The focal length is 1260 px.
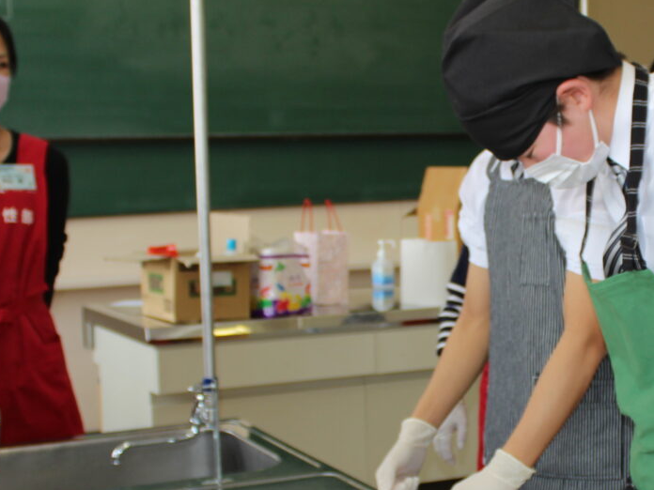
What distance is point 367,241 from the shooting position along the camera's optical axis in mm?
6722

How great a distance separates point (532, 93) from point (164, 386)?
2.61 metres

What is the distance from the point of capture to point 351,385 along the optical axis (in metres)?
4.46

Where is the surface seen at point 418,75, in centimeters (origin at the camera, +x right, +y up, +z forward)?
(49, 88, 668)

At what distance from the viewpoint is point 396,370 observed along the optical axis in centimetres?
449

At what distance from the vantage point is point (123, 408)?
14.6 ft

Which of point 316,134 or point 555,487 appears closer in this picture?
point 555,487

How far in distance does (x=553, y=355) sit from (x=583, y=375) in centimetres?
6

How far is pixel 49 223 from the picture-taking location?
3.41m

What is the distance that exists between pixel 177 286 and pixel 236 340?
0.85 ft

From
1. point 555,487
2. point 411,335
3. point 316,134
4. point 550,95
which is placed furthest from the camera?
point 316,134

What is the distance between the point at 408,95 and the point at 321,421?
8.72 ft

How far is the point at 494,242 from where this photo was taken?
238 centimetres

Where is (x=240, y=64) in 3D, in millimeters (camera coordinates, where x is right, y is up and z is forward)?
(-408, 872, 6347)

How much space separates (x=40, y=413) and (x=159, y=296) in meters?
1.12

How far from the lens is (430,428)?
231cm

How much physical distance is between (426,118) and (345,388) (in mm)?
2592

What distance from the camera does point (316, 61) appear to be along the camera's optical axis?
649 cm

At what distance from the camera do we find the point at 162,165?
626cm

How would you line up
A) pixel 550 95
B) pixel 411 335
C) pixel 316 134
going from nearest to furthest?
pixel 550 95 < pixel 411 335 < pixel 316 134

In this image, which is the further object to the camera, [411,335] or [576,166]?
[411,335]

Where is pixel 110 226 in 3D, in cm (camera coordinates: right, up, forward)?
(-100, 8, 616)
